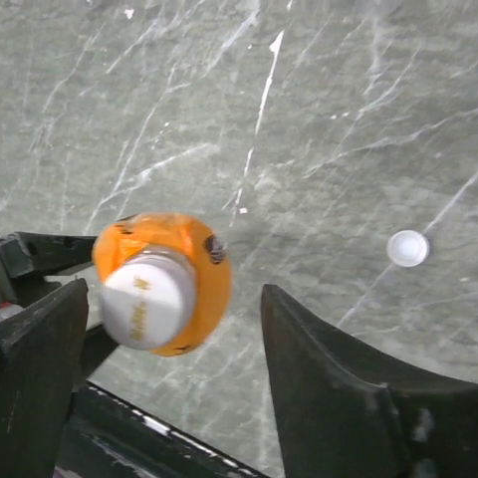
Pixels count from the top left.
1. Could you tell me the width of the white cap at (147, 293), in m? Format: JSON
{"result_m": 0.035}
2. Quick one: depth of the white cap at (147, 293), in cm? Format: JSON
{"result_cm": 14.6}
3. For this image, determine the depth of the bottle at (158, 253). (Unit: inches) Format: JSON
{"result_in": 6.4}
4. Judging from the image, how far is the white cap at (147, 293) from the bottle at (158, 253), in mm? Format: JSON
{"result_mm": 20}
